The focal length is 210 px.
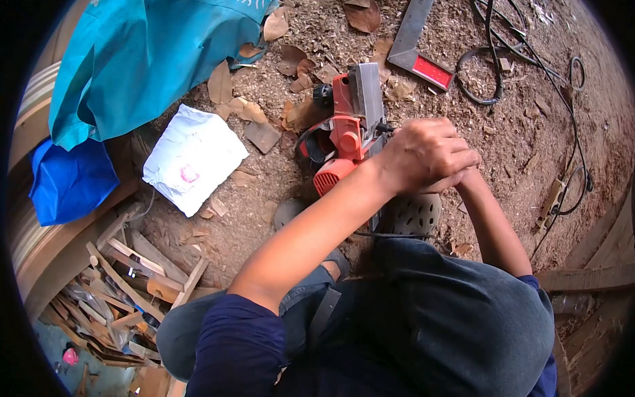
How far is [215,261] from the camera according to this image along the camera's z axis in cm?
67.8

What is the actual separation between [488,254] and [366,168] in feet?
0.889

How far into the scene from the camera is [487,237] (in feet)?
0.837

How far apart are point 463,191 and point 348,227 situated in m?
0.190

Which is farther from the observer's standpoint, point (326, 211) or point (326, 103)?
point (326, 103)

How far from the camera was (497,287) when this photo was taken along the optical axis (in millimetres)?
121

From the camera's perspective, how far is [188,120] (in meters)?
0.382

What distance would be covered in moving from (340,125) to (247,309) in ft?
0.873

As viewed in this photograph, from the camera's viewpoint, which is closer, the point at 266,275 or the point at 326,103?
the point at 266,275

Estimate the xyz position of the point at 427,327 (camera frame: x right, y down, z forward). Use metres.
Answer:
(0.100, 0.119, 0.146)

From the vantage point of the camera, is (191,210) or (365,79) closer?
(365,79)

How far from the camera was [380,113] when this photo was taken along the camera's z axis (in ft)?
0.997

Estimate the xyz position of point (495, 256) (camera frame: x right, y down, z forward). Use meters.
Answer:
(0.295, 0.098, 0.246)

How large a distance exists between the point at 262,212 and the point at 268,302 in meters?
0.300

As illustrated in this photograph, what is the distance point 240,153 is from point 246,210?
161 mm

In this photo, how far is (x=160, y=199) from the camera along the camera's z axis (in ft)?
1.974

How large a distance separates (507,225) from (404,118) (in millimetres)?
264

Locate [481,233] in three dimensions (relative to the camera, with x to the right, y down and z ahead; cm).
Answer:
(27.5, 5.9, 27.1)

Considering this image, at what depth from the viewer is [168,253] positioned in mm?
766

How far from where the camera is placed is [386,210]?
1.454 ft

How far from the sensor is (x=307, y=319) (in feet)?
1.134

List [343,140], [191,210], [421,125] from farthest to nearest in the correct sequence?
[191,210] > [343,140] > [421,125]

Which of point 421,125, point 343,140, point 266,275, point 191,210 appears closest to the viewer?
point 421,125
